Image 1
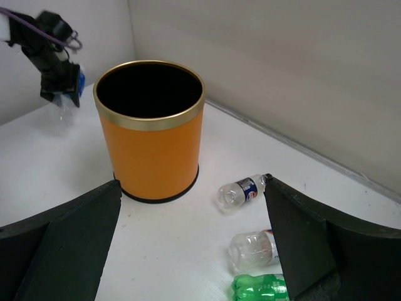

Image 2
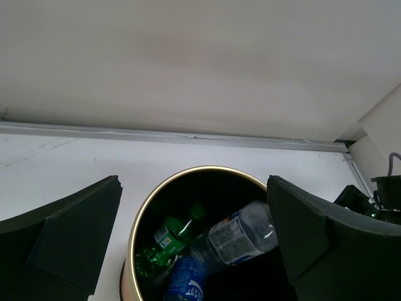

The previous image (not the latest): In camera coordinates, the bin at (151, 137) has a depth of 0.453 m.
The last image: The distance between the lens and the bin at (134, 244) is 0.259 m.
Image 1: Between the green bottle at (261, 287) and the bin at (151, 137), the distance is 0.344 m.
